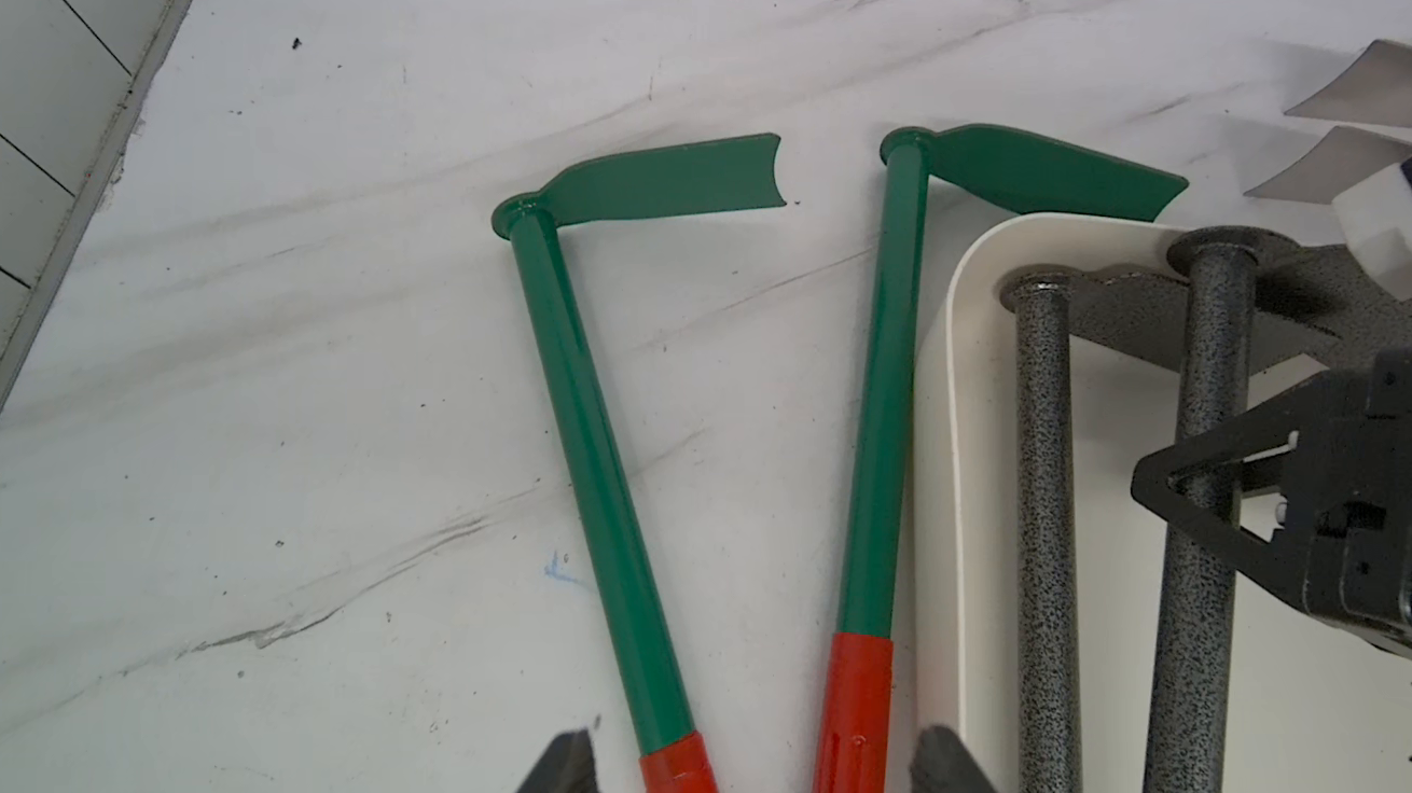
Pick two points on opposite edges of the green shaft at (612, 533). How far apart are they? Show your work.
Physical size ~ 22.0 cm
Edges: (525, 209), (669, 744)
Size in the image = sqrt((669 - 525)**2 + (744 - 209)**2) = 554 px
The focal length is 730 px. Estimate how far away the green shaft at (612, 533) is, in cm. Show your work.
Depth = focal length * physical size / size in the image = 730 * 22.0 / 554 = 29.0 cm
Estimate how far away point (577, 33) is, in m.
0.41
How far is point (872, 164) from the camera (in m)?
0.39
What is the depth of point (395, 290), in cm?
34.0
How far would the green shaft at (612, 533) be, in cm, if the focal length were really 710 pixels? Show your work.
Depth = focal length * physical size / size in the image = 710 * 22.0 / 554 = 28.2 cm
